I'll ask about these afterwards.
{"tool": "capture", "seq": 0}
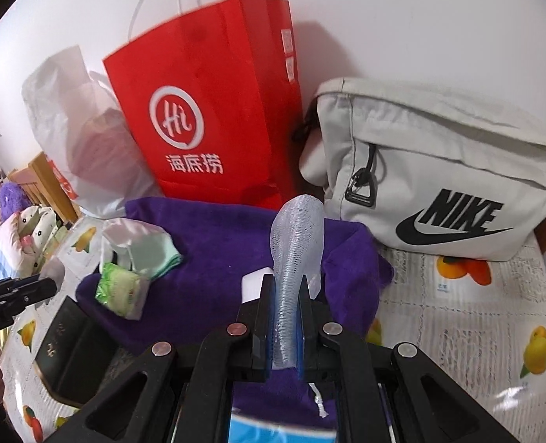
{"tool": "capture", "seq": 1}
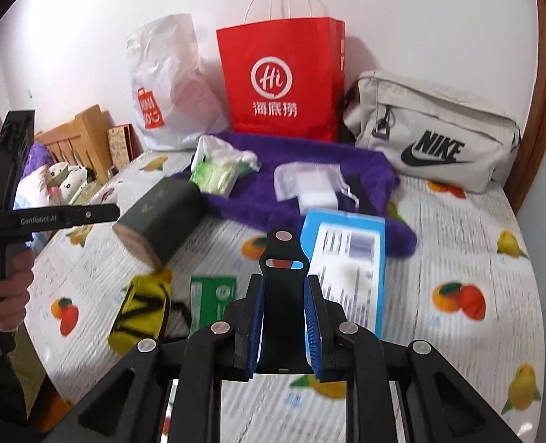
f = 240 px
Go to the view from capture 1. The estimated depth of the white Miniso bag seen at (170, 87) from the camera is 40 centimeters.
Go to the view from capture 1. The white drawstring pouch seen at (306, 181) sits 35 centimeters from the camera.
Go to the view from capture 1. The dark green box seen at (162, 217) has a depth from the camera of 29 centimeters.
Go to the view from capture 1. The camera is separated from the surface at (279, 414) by 17 centimeters.
